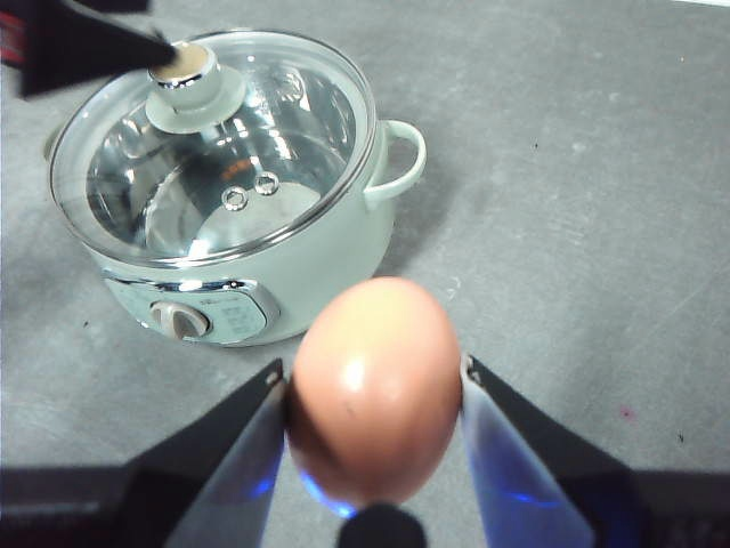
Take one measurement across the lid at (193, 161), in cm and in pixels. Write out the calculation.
Real size ≈ 23.3 cm
Edges: (72, 227), (360, 71)
Size in pixels = √((360 - 72)² + (227 - 71)²) = 328 px
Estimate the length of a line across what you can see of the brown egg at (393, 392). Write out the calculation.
Real size ≈ 3.9 cm
Edges: (290, 392), (460, 392)
Size in pixels = 460 - 290 = 170 px
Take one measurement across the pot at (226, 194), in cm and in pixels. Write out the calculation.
Real size ≈ 23.6 cm
Edges: (108, 286), (363, 77)
Size in pixels = √((363 - 108)² + (286 - 77)²) = 330 px
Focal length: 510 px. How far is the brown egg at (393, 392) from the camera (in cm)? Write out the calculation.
Distance from the camera = focal length × real size / size in pixels = 510 × 3.9 / 170 = 11.7 cm
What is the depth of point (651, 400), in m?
0.38
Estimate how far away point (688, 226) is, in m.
0.45
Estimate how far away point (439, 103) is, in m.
0.57
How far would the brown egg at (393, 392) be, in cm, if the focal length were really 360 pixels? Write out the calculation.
Distance from the camera = focal length × real size / size in pixels = 360 × 3.9 / 170 = 8.3 cm
